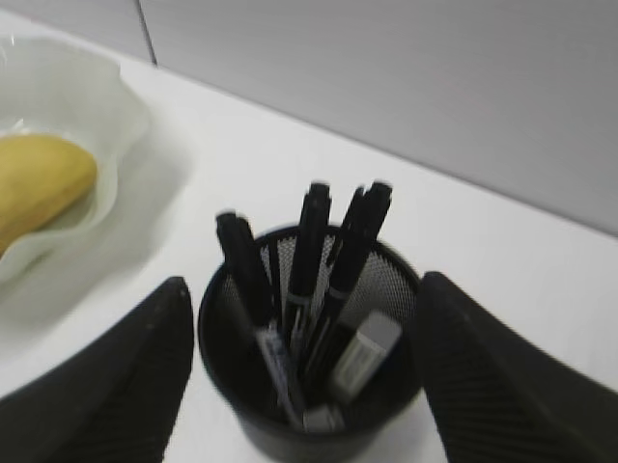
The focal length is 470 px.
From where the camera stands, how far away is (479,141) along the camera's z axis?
1.005ft

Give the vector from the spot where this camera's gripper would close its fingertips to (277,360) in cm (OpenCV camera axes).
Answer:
(-1.0, 2.2, 3.2)

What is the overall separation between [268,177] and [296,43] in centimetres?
10.0

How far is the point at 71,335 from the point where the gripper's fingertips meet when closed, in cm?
15.6

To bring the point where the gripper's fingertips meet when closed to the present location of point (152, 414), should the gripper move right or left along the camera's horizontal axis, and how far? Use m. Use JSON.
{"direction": "left", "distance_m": 0.029}

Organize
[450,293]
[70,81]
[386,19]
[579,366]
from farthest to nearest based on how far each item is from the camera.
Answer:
[70,81]
[386,19]
[579,366]
[450,293]

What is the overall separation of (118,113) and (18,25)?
0.217 meters

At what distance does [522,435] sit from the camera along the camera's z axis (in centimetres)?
6.8

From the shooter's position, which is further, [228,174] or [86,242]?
[228,174]

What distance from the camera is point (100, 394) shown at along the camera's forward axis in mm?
71

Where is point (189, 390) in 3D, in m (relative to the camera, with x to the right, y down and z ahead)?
(-0.055, 0.080, 0.215)

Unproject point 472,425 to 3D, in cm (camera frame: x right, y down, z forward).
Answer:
(3.0, 3.9, 8.8)

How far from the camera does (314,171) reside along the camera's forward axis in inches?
11.56

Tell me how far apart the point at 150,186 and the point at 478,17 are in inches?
7.91

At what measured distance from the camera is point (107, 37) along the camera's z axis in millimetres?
406

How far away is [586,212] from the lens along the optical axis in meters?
0.297

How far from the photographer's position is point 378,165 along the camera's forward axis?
0.292 m

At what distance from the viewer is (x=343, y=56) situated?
312 mm

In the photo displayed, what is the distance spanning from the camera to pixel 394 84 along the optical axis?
0.308 metres

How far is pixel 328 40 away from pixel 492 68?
10.4 centimetres

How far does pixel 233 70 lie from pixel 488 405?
0.333m

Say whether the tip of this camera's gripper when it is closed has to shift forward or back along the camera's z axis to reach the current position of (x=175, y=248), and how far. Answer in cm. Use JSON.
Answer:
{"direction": "forward", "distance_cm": 13.0}

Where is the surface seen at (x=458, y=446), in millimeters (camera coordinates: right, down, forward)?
(29, 47, 96)

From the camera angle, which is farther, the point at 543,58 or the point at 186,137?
the point at 186,137

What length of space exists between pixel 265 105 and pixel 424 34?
0.482 ft

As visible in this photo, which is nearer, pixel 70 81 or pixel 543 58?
pixel 543 58

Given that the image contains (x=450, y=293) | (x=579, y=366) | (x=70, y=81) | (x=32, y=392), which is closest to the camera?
(x=32, y=392)
